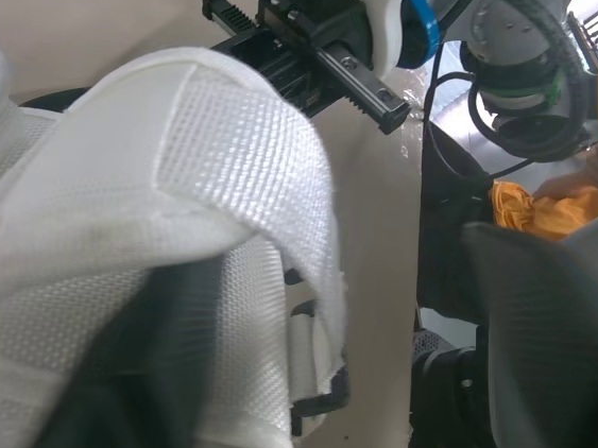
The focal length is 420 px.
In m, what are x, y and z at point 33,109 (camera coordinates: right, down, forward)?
(-0.087, -0.038, 0.140)

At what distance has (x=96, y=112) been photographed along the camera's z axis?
8.3 cm

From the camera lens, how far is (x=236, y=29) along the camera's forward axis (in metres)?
0.180

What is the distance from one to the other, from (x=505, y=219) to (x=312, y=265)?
36.97 inches

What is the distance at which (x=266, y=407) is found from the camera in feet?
0.315

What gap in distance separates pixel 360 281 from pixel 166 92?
6.82 inches

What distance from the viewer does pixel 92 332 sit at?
7.2cm

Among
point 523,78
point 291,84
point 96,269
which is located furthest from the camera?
point 523,78

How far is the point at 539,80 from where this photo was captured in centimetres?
23.9

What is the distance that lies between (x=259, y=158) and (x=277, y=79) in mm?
107

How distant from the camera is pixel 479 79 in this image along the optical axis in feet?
0.820

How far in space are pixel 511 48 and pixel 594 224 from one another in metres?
0.113

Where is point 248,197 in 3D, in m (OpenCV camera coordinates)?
(-0.008, -0.004, 0.068)

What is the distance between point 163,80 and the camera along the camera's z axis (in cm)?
7.9

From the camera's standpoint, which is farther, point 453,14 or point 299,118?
point 453,14

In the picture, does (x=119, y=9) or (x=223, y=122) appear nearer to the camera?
(x=223, y=122)

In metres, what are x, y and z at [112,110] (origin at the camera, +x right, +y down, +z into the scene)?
(-0.035, -0.021, 0.079)

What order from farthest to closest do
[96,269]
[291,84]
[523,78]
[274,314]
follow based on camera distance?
[523,78]
[291,84]
[274,314]
[96,269]

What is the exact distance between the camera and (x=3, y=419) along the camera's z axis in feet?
0.226

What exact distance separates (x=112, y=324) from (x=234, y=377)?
37mm

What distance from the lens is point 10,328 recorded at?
76mm

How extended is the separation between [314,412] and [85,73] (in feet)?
0.520

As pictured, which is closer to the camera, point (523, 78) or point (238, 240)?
point (238, 240)
